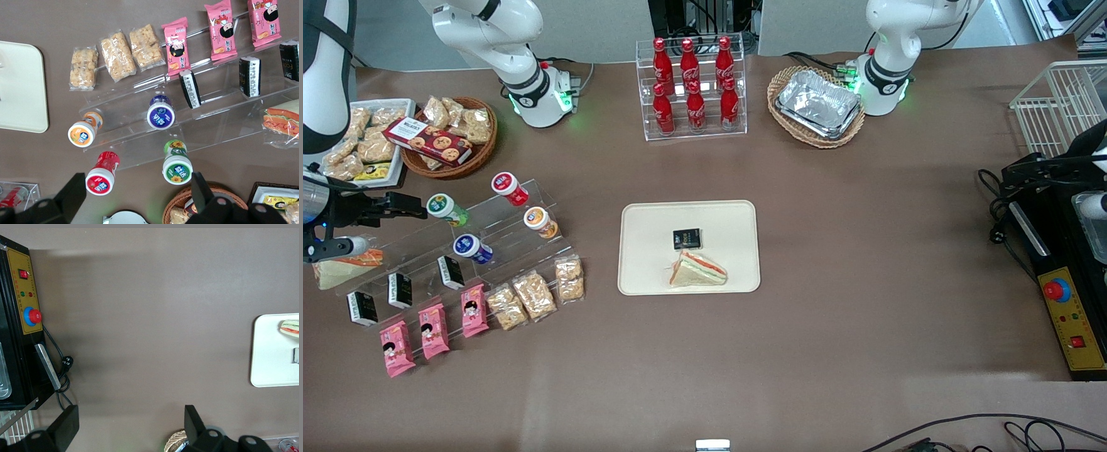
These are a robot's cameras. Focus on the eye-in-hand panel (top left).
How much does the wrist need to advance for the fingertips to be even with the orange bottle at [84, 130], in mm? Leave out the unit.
220
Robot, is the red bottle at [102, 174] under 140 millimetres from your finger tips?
no
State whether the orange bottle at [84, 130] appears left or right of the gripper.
left
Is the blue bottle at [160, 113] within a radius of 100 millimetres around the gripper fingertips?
no
